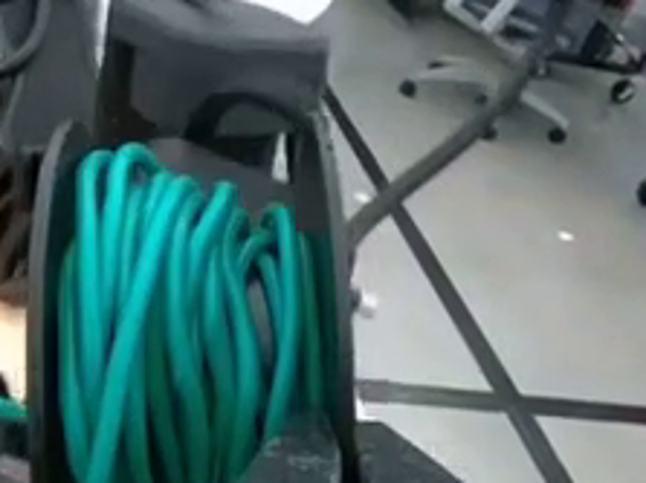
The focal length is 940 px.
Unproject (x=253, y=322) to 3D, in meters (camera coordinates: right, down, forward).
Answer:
(-0.009, 0.011, 0.122)

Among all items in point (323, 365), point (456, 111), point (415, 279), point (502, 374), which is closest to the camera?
point (323, 365)

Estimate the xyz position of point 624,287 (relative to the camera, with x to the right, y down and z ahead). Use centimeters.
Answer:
(88.9, 14.2, 286.5)

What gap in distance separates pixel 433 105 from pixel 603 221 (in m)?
0.846

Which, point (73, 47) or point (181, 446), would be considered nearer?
point (181, 446)

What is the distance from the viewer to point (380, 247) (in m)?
2.622

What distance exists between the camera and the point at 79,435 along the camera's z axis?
0.116 m

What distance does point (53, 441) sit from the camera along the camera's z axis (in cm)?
11.8

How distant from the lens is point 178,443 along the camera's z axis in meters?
0.119

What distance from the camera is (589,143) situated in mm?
3883

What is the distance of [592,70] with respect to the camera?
455.9cm

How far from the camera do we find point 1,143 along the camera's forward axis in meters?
0.340

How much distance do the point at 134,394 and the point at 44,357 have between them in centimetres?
1.2

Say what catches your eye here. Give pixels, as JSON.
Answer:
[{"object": "teal-green cord", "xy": [178, 348]}]

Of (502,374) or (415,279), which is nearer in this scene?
(502,374)

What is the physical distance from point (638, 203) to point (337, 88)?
3.861ft

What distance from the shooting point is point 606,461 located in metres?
2.084

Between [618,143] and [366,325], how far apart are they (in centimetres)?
212.1
